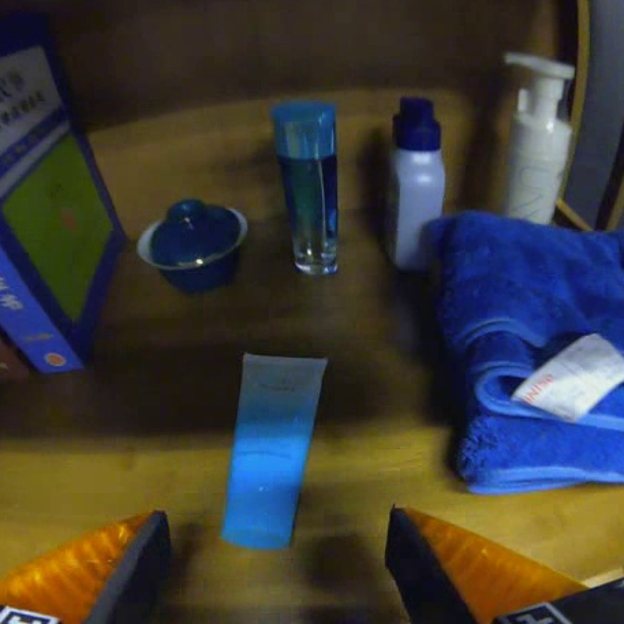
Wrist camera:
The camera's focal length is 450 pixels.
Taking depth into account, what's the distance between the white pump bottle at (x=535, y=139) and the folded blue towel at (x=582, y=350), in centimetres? About 17.4 cm.
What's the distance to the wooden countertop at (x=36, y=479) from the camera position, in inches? Around 8.7 in.
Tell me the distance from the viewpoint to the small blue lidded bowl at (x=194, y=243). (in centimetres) Looks like 27.6 cm.
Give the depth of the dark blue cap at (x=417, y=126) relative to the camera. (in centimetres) That's 22.0 cm.
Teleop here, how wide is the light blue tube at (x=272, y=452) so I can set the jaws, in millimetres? Just about 38 mm.
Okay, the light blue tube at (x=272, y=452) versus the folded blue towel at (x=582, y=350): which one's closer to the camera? The folded blue towel is closest.
